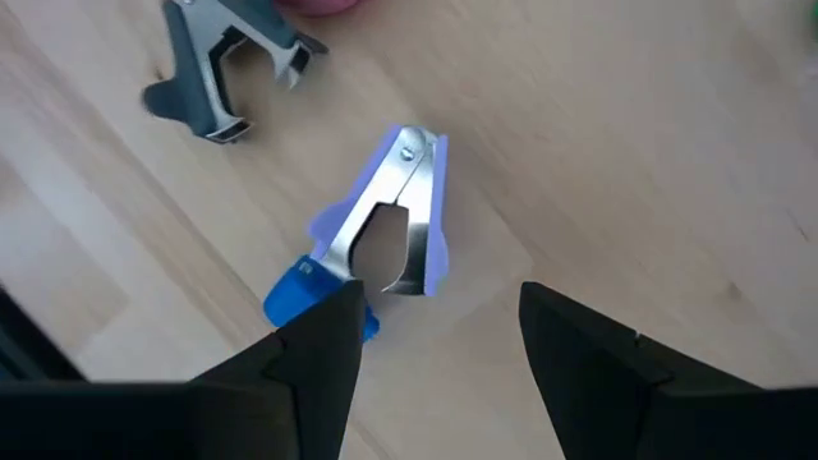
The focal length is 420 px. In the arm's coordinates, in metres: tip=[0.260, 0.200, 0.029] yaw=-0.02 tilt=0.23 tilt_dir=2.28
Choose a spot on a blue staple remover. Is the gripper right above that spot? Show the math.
Blue staple remover: pixel (382, 230)
Spot straight below the gripper: (454, 258)
Error right in the image ≈ -0.026 m
Error up in the image ≈ 0.009 m
Image right, in the arm's axes = (cos(yaw), sin(yaw)) = (cos(-0.02), sin(-0.02)) = (1.000, -0.020)
Image up, in the arm's axes = (-sin(yaw), cos(yaw)) = (0.020, 1.000)
Move = error right × image right + error up × image up = -0.026 × (1.000, -0.020) + 0.009 × (0.020, 1.000) = (-0.026, 0.010) m
New position = tip + move = (0.260, 0.200) + (-0.026, 0.010) = (0.234, 0.210) m
Distance to move = √((-0.026)² + 0.010²) = 0.028 m
Lined up (within 0.02 m)? 0.028 ≥ 0.02, so no
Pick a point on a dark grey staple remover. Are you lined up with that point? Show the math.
Dark grey staple remover: pixel (189, 79)
Spot straight below the gripper: (454, 258)
Error right in the image ≈ -0.083 m
Error up in the image ≈ 0.060 m
Image right, in the arm's axes = (cos(yaw), sin(yaw)) = (cos(-0.02), sin(-0.02)) = (1.000, -0.020)
Image up, in the arm's axes = (-sin(yaw), cos(yaw)) = (0.020, 1.000)
Move = error right × image right + error up × image up = -0.083 × (1.000, -0.020) + 0.060 × (0.020, 1.000) = (-0.082, 0.062) m
New position = tip + move = (0.260, 0.200) + (-0.082, 0.062) = (0.178, 0.262) m
Distance to move = √((-0.082)² + 0.062²) = 0.103 m
Lined up (within 0.02 m)? 0.103 ≥ 0.02, so no
